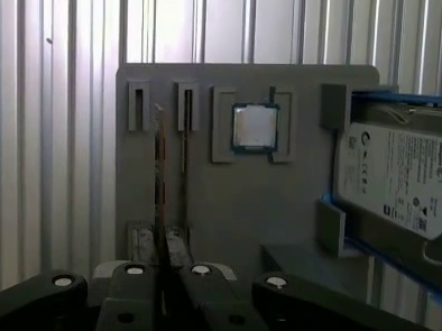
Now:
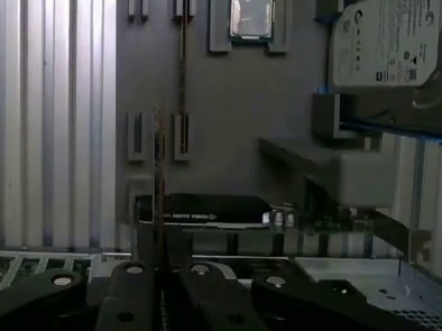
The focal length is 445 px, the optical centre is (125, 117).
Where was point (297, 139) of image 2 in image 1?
[301, 245]
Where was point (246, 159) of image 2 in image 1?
[248, 265]
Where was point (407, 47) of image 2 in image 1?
[417, 194]
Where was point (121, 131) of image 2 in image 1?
[121, 237]
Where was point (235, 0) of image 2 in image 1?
[238, 110]
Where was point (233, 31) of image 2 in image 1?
[237, 142]
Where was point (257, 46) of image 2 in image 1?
[261, 155]
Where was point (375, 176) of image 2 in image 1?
out of view
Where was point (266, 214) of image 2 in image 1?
out of view
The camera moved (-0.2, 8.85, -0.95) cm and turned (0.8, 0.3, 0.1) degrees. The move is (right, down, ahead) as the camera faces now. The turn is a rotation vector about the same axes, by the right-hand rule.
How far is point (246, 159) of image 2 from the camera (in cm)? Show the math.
In image 1: (248, 265)
Lens distortion: small
Without the rotation = (248, 265) rotated by (-0.8, -0.3, -0.1) degrees = (246, 272)
Parallax in y = 272 − 159 = 113 px
Pixels from centre = 272 − 117 = 155 px
Depth = (focal length × move down − pixels from centre × move ahead) / parallax = (445 × 8.85 − 155 × (-0.95)) / 113 = (3938.25 − (-147.25)) / 113 = 4085.5 / 113 = 36.2 cm
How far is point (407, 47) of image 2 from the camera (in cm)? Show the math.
In image 1: (417, 194)
Lens distortion: small
Without the rotation = (417, 194) rotated by (-0.8, -0.3, -0.1) degrees = (415, 200)
Parallax in y = 200 − 47 = 153 px
Pixels from centre = 200 − 117 = 83 px
Depth = (focal length × move down − pixels from centre × move ahead) / parallax = (445 × 8.85 − 83 × (-0.95)) / 153 = (3938.25 − (-78.85)) / 153 = 4017.1 / 153 = 26.3 cm
